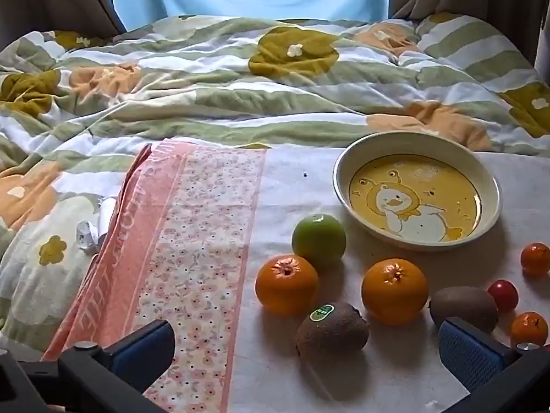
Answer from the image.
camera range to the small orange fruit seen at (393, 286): 34.4 centimetres
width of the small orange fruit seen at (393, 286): 5.8 centimetres
